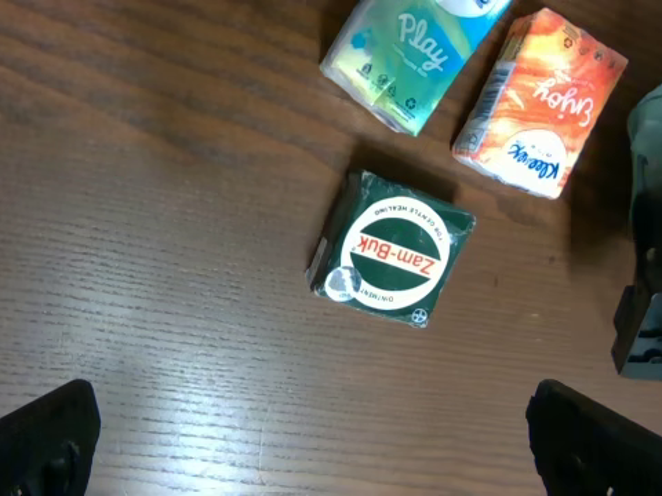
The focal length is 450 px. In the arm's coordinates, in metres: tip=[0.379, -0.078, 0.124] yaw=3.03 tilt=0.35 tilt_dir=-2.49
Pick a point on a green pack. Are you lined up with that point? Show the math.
Green pack: at (396, 233)
Going straight down, the gripper lands at: (239, 259)
Error right in the image ≈ 0.069 m
Error up in the image ≈ 0.016 m
Image right, in the arm's axes = (cos(yaw), sin(yaw)) = (cos(3.03), sin(3.03)) = (-0.994, 0.111)
Image up, in the arm's axes = (-sin(yaw), cos(yaw)) = (-0.111, -0.994)
Move = error right * image right + error up * image up = 0.069 * (-0.994, 0.111) + 0.016 * (-0.111, -0.994) = (-0.070, -0.008) m
Goal = tip + move = (0.379, -0.078) + (-0.070, -0.008) = (0.309, -0.086) m
Distance to move = sqrt((-0.070)^2 + (-0.008)^2) = 0.070 m
Lined up (within 0.02 m)? 0.070 >= 0.02, so no
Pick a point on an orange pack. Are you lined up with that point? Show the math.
Orange pack: at (556, 73)
Going straight down, the gripper lands at: (239, 259)
Error right in the image ≈ 0.141 m
Error up in the image ≈ 0.088 m
Image right, in the arm's axes = (cos(yaw), sin(yaw)) = (cos(3.03), sin(3.03)) = (-0.994, 0.111)
Image up, in the arm's axes = (-sin(yaw), cos(yaw)) = (-0.111, -0.994)
Move = error right * image right + error up * image up = 0.141 * (-0.994, 0.111) + 0.088 * (-0.111, -0.994) = (-0.150, -0.072) m
Goal = tip + move = (0.379, -0.078) + (-0.150, -0.072) = (0.229, -0.150) m
Distance to move = sqrt((-0.150)^2 + (-0.072)^2) = 0.166 m
Lined up (within 0.02 m)? 0.166 >= 0.02, so no
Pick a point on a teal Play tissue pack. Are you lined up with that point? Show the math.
Teal Play tissue pack: at (408, 40)
Going straight down, the gripper lands at: (239, 259)
Error right in the image ≈ 0.067 m
Error up in the image ≈ 0.097 m
Image right, in the arm's axes = (cos(yaw), sin(yaw)) = (cos(3.03), sin(3.03)) = (-0.994, 0.111)
Image up, in the arm's axes = (-sin(yaw), cos(yaw)) = (-0.111, -0.994)
Move = error right * image right + error up * image up = 0.067 * (-0.994, 0.111) + 0.097 * (-0.111, -0.994) = (-0.077, -0.089) m
Goal = tip + move = (0.379, -0.078) + (-0.077, -0.089) = (0.302, -0.167) m
Distance to move = sqrt((-0.077)^2 + (-0.089)^2) = 0.118 m
Lined up (within 0.02 m)? 0.118 >= 0.02, so no
